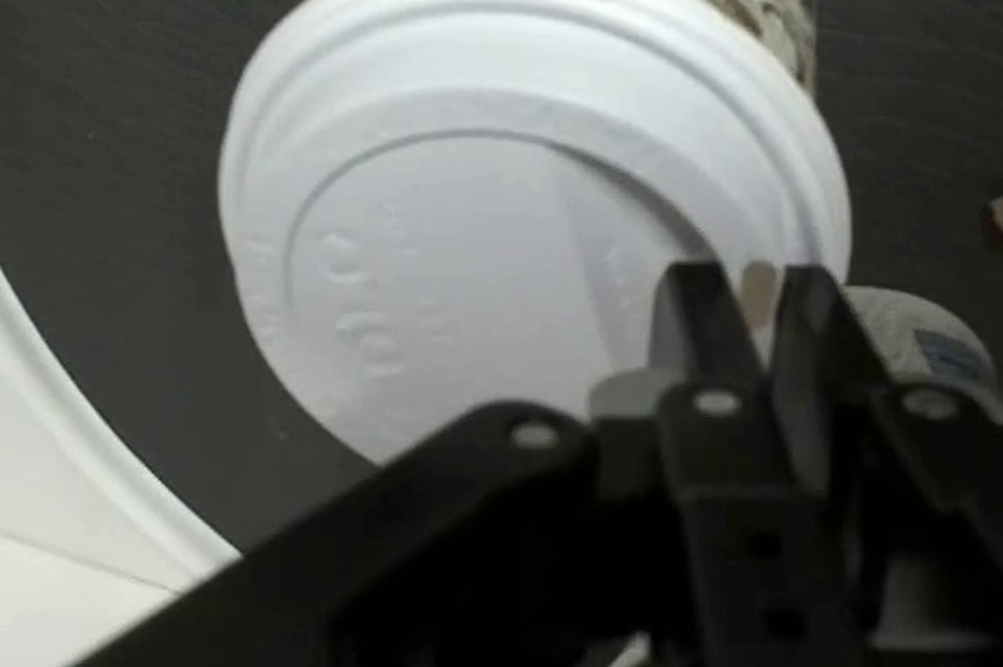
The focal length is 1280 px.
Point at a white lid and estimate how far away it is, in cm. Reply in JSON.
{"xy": [514, 137], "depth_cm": 16.1}
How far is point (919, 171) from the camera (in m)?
0.281
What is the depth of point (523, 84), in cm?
15.7
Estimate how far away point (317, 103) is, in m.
0.166
